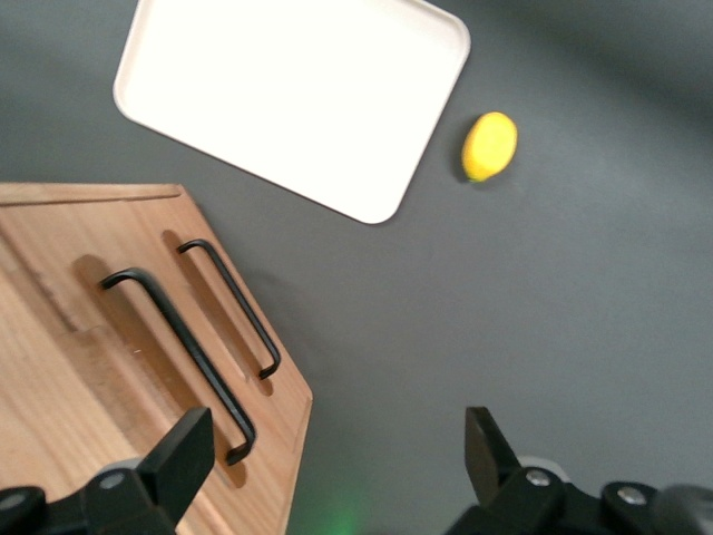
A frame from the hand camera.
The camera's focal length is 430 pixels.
Is the width of the yellow lemon above 3 cm? Reply YES or NO.
YES
Need to know how long the yellow lemon is before moving on.
close to 8.4 cm
What distance separates the yellow lemon from the camera?
Estimated at 51.1 cm.
